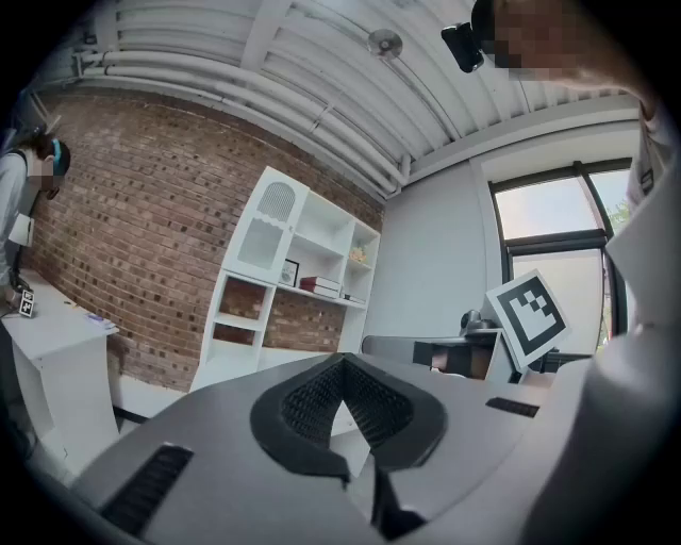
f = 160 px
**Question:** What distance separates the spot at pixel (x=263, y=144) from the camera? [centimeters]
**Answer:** 111.3 centimeters

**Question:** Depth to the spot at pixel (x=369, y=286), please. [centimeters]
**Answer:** 127.5 centimeters

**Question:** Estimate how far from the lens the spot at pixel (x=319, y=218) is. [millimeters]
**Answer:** 1284 millimeters

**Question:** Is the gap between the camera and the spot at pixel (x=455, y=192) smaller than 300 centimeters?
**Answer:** yes

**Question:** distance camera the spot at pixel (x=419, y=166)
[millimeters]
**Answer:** 1470 millimeters

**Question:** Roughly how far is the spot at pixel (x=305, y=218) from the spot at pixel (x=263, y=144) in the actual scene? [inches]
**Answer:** 32.3 inches

